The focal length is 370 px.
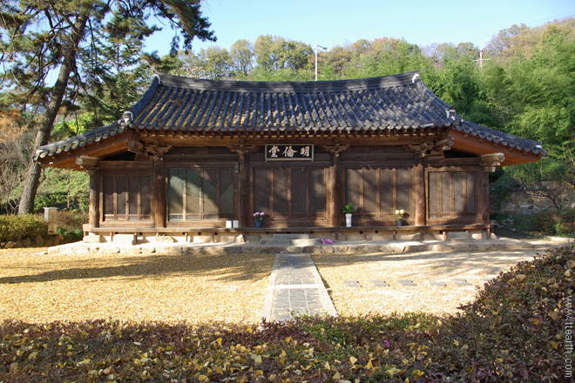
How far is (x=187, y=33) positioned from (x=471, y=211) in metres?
11.1

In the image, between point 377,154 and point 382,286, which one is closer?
point 382,286

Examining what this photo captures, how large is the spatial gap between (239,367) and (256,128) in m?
8.10

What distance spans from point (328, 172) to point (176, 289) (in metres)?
6.19

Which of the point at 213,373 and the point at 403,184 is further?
the point at 403,184

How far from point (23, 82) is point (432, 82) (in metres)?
19.0

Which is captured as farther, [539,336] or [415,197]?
[415,197]

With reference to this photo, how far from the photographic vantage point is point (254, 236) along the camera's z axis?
11.4 meters

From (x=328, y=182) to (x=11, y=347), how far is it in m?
9.10

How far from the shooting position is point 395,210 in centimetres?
1138

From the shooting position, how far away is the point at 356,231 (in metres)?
11.3

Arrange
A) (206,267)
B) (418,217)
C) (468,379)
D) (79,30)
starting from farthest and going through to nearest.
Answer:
(79,30) → (418,217) → (206,267) → (468,379)

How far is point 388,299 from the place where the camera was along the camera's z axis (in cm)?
570

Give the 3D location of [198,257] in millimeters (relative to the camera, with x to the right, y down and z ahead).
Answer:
(-2428, 1789, 9984)

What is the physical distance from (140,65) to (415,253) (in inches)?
535

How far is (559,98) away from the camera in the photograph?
58.8 ft

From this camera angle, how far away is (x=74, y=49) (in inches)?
541

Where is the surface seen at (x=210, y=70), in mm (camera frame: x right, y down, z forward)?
(-9108, -14356, 43375)

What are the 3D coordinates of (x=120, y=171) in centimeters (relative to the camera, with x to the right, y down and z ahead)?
(-516, -61, 1135)

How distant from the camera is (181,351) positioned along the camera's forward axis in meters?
3.02

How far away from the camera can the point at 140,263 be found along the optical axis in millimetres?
9141

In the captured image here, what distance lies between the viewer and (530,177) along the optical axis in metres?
15.1

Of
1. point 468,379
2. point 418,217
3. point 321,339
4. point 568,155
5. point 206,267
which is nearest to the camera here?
point 468,379
